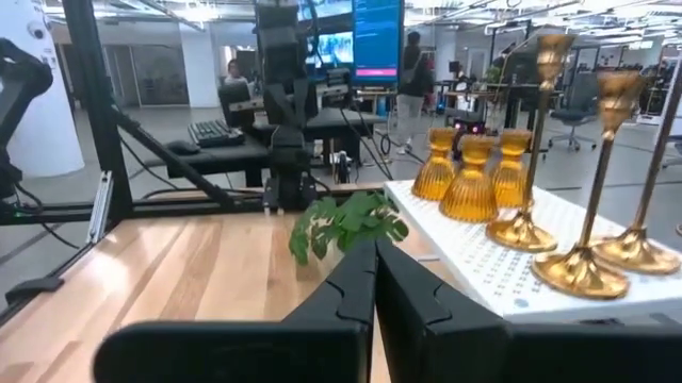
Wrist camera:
- In this picture, how far from the camera is pixel [616, 316] (centimeters)? Just the number.
= 26
- Give me the range from the camera to pixel [81, 27]. (in centimeters) Just the number.
= 62
- So how far away from us is pixel [142, 68] in this picture (centimeters)? Just the number.
= 415
- Distance of pixel [114, 53] from camera < 660 cm?
= Yes
- Length of the straight line joining pixel [616, 316] and pixel [264, 349] (centimeters)? Just the number.
= 32
- whether pixel [264, 349] is farther from the viewer than pixel [607, 82]
= No
